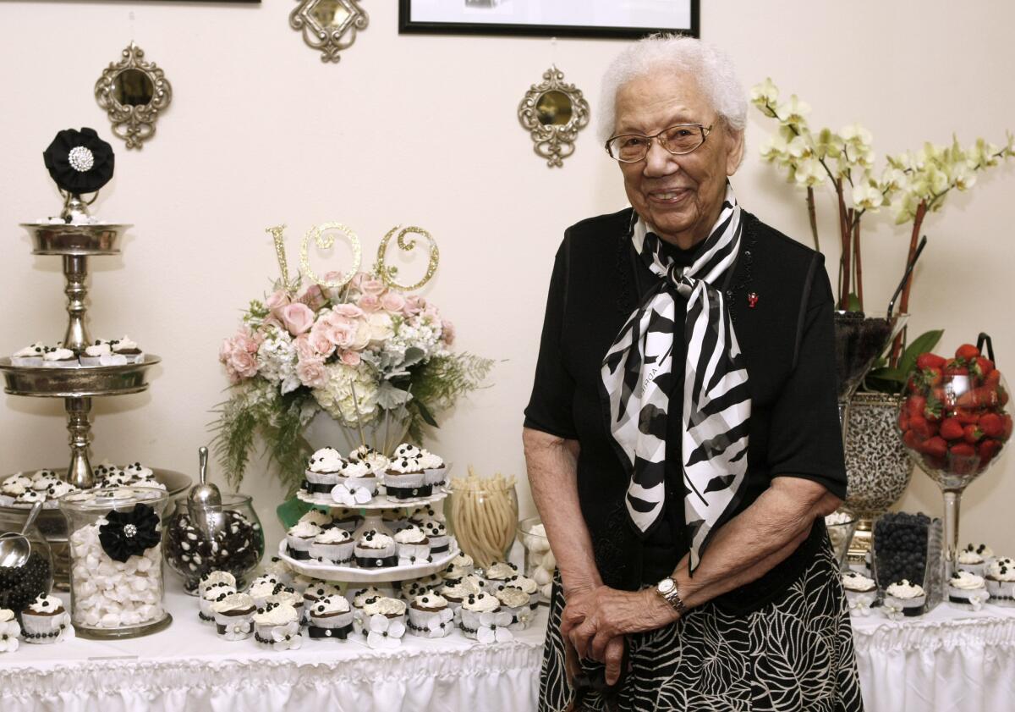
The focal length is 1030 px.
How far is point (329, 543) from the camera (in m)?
1.695
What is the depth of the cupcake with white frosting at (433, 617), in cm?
165.9
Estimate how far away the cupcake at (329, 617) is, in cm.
163.2
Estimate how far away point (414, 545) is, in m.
1.709
